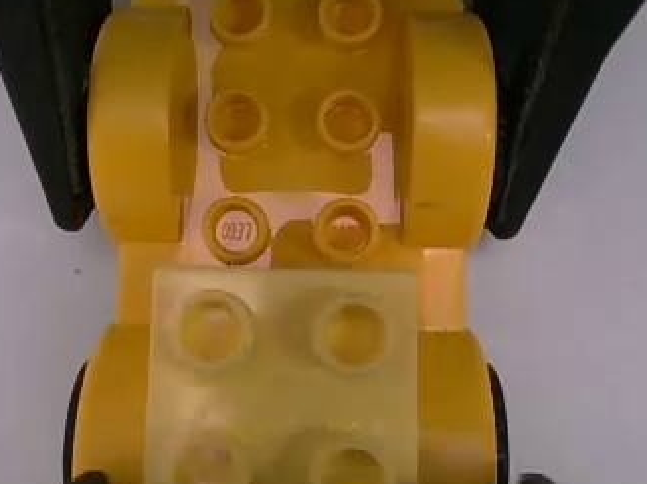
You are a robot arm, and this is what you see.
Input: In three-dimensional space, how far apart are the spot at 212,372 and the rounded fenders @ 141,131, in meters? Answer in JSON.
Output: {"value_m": 0.033}
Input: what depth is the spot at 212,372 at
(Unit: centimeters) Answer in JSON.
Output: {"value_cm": 9.1}
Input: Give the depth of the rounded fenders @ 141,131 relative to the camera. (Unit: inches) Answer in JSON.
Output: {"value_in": 4.0}
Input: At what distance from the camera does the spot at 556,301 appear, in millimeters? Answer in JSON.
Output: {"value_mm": 134}
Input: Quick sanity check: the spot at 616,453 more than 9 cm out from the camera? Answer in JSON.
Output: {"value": true}
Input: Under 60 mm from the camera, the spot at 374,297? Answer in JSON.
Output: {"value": false}
